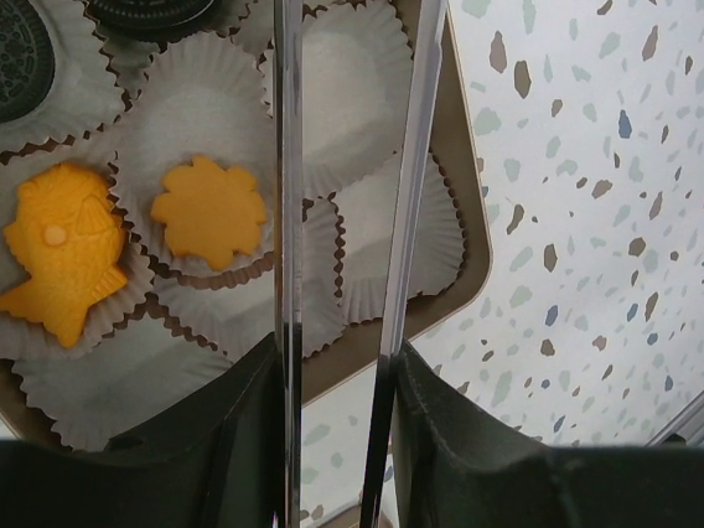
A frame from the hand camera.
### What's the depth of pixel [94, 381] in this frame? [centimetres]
20.1

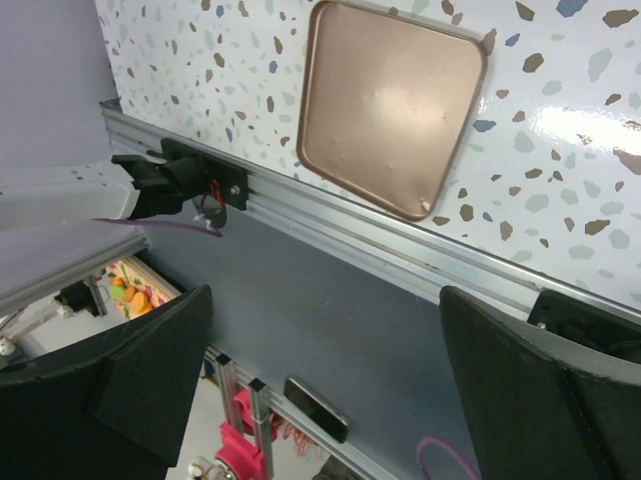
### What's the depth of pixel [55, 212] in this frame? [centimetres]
43.4

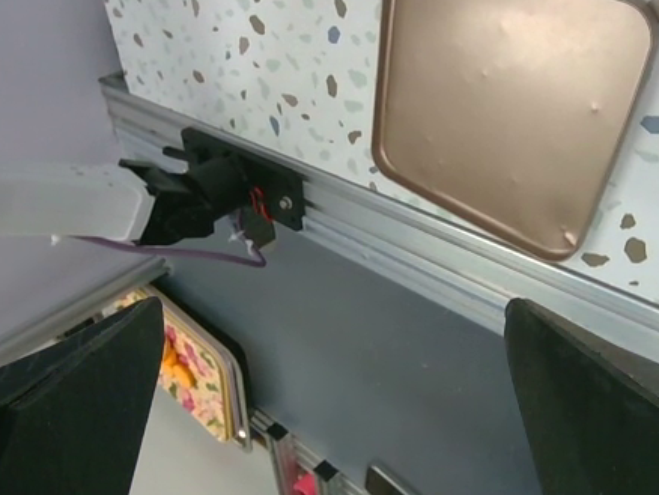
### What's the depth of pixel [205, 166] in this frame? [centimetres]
63.7

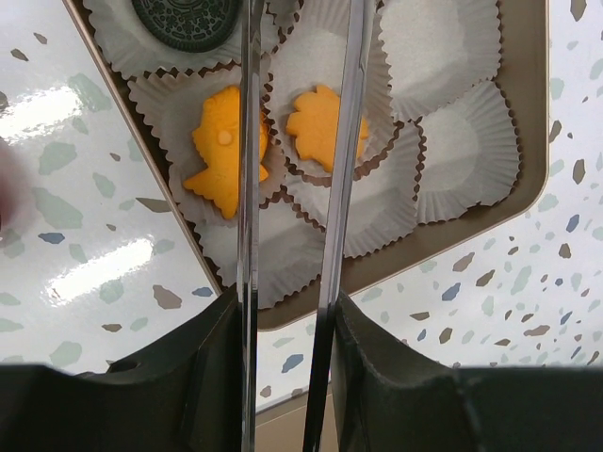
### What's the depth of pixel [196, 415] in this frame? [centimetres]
7.4

